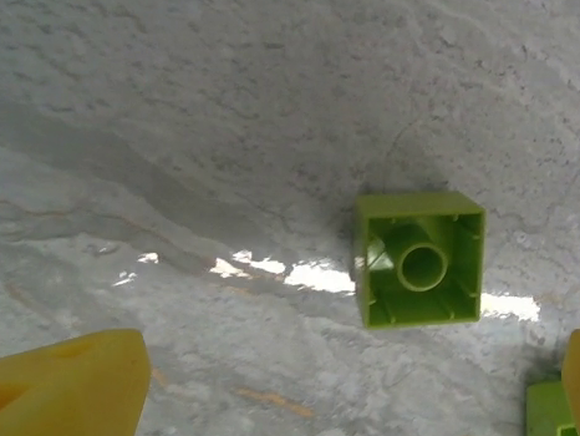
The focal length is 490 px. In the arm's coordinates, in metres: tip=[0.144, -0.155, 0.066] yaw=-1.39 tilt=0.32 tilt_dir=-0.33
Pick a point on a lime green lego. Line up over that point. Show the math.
Lime green lego: at (418, 242)
Spot straight below the gripper: (326, 260)
Error right in the image ≈ 0.021 m
Error up in the image ≈ 0.011 m
Image right, in the arm's axes = (cos(yaw), sin(yaw)) = (cos(-1.39), sin(-1.39)) = (0.180, -0.984)
Image up, in the arm's axes = (-sin(yaw), cos(yaw)) = (0.984, 0.180)
Move = error right * image right + error up * image up = 0.021 * (0.180, -0.984) + 0.011 * (0.984, 0.180) = (0.015, -0.019) m
Goal = tip + move = (0.144, -0.155) + (0.015, -0.019) = (0.159, -0.174) m
Length of the move = sqrt(0.015^2 + (-0.019)^2) = 0.024 m
Lined up before the move (within 0.02 m)? 0.024 >= 0.02, so no
